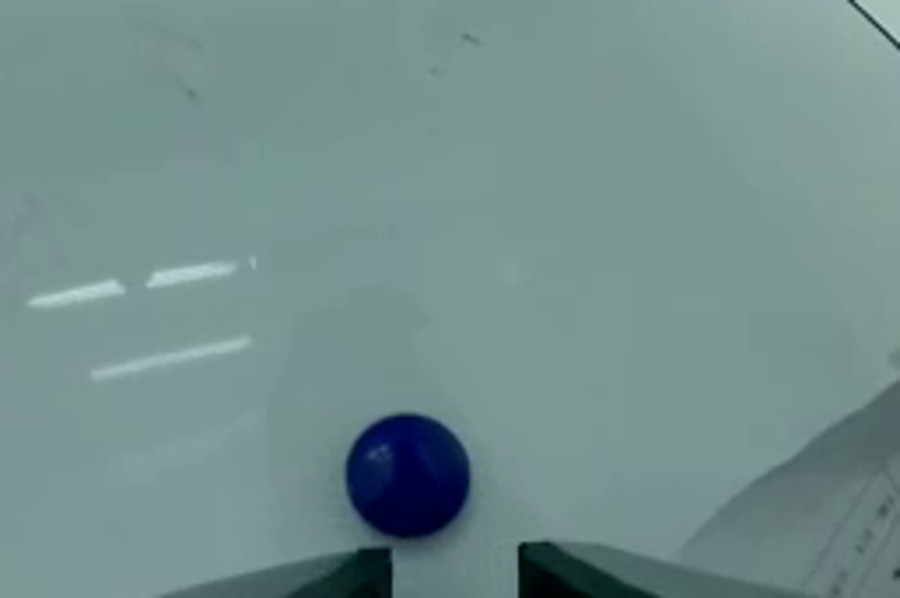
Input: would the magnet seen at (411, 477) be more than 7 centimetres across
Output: No
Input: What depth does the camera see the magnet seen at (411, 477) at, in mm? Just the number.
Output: 114
